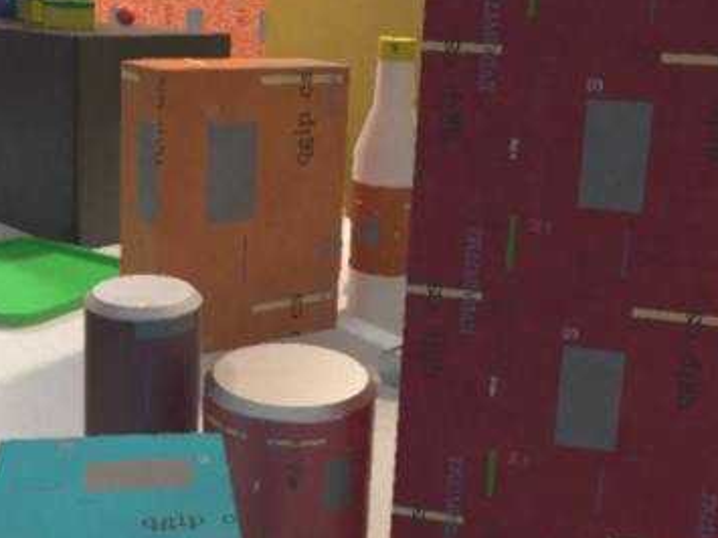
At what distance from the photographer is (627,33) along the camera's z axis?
331 millimetres

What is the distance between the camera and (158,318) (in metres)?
0.409

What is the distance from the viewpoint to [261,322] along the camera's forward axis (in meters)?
0.736

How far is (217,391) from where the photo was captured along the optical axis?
39.5 cm

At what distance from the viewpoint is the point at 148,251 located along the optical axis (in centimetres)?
67.3

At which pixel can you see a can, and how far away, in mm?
(296, 486), 389 mm

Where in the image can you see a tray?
(7, 280)

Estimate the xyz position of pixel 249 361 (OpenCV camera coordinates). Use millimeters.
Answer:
(-48, 40, 423)

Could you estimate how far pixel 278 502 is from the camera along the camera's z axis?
39.0 cm

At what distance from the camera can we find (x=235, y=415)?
0.385 meters

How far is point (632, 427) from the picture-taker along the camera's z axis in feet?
1.217

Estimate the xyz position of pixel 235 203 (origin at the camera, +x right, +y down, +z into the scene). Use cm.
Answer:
(-9.0, -4.8, 69.2)
